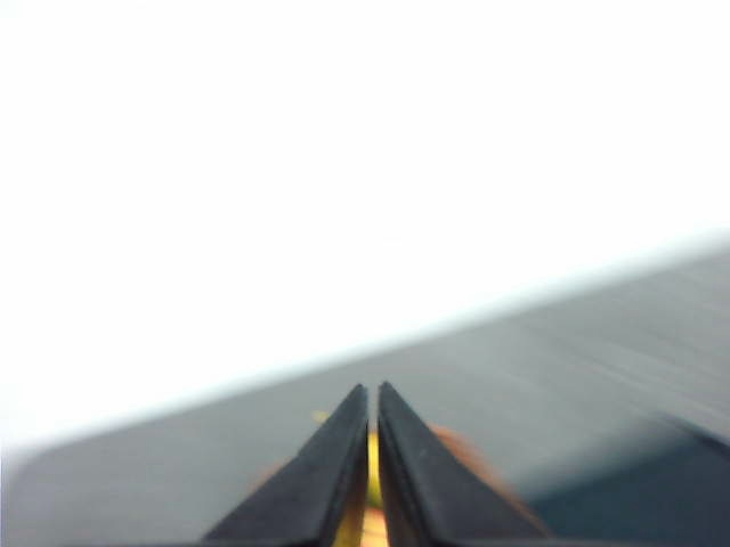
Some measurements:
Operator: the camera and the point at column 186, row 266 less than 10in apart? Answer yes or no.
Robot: no
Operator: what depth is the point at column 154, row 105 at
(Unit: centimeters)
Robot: 60.7cm
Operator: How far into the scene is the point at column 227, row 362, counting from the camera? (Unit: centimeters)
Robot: 75.7cm
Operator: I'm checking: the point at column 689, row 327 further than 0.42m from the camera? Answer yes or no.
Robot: yes
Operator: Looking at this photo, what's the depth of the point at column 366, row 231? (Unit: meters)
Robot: 0.778m
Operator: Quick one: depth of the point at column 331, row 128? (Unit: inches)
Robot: 27.6in
